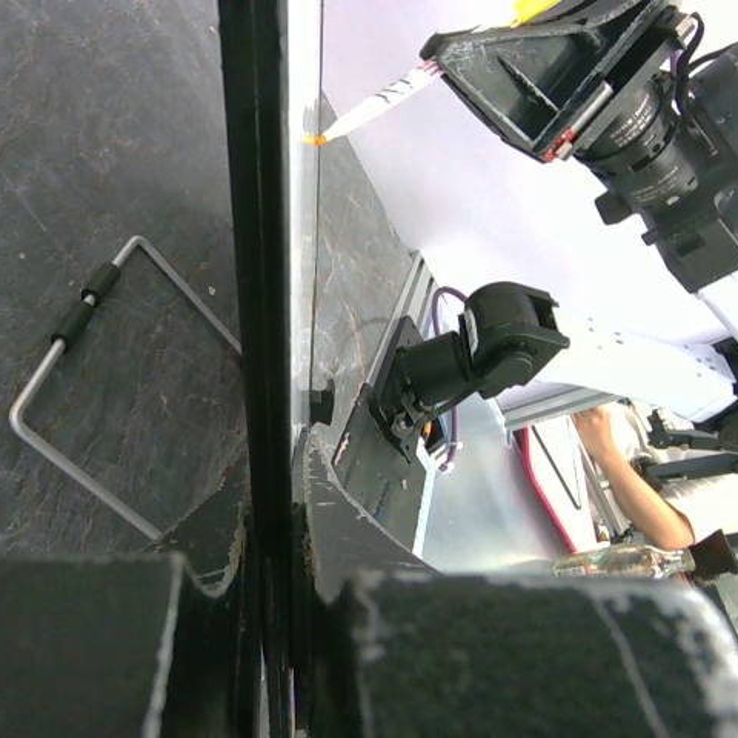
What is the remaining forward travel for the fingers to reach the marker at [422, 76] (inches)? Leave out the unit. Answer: 9.9
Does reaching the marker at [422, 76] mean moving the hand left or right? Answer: right
